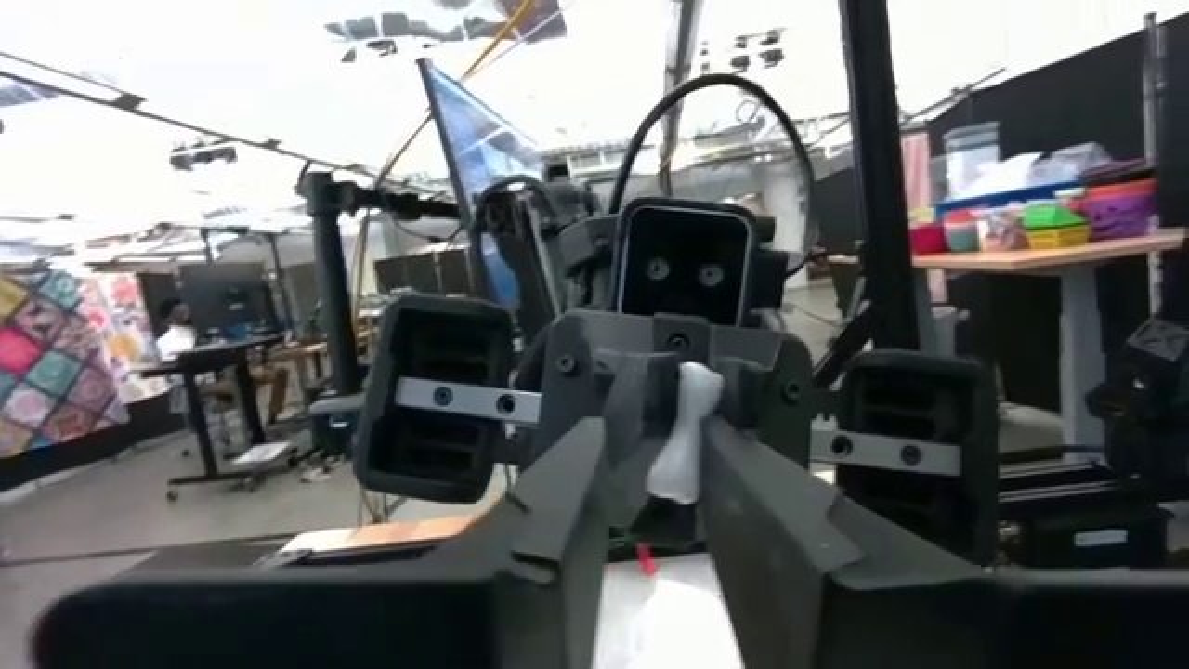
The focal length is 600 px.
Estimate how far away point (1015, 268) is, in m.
1.775
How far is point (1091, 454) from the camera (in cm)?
66.9
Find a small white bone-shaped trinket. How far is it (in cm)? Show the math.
Position in the image: (686, 432)
Edge pixels: (669, 499), (707, 367)
Apparent size = sqrt((707 - 669)^2 + (499 - 367)^2) = 137 px
Physical size ≈ 2.6 cm
Distance = focal length * physical size / apparent size = 600 * 2.6 / 137 = 11.4 cm
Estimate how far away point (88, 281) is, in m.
5.054
